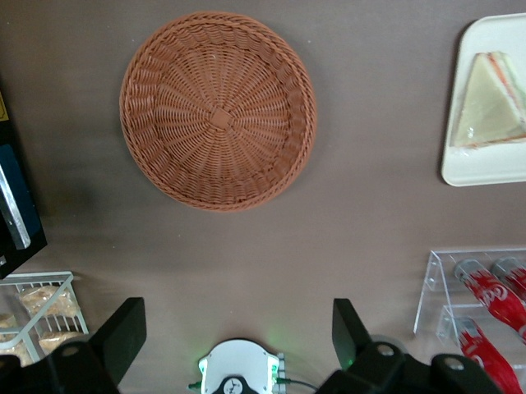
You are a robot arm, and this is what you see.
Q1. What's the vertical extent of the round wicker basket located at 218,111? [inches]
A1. 2.3in

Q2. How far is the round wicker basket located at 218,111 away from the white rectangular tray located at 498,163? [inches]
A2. 19.4in

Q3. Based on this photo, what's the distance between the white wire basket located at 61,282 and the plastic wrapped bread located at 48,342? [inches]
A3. 6.2in

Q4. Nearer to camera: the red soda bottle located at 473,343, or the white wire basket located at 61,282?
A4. the red soda bottle

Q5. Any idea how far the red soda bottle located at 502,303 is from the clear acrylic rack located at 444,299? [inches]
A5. 5.7in

